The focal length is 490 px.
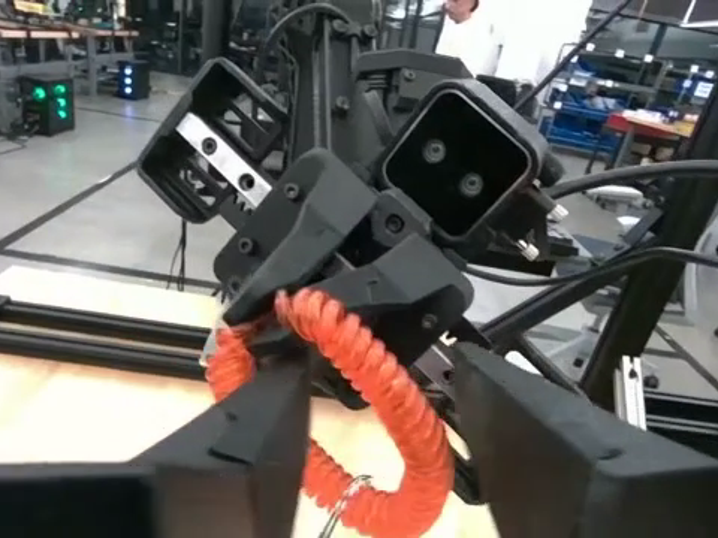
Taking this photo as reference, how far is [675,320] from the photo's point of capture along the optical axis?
6.082ft

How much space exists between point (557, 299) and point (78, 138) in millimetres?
4642

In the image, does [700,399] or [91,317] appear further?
[700,399]

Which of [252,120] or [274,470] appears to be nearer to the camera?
[274,470]

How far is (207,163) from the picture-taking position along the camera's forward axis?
189mm

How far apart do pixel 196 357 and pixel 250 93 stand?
1.290 feet

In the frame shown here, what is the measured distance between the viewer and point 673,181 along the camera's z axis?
44.8 cm

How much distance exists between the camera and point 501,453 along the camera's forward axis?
0.272 ft

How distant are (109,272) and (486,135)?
2450 millimetres

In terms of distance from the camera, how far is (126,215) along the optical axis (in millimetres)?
2883

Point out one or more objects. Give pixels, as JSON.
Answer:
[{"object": "orange coiled ring", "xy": [389, 393]}]

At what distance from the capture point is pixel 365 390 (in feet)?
0.304

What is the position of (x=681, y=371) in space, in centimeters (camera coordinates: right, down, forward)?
(156.7, 49.9, 240.2)

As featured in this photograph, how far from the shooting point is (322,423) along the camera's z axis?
48.7cm

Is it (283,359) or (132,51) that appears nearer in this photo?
(283,359)

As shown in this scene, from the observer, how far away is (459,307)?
0.155 m

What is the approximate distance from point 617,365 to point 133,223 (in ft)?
9.282

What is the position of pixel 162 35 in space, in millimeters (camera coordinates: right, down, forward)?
(-2242, -2664, 5405)
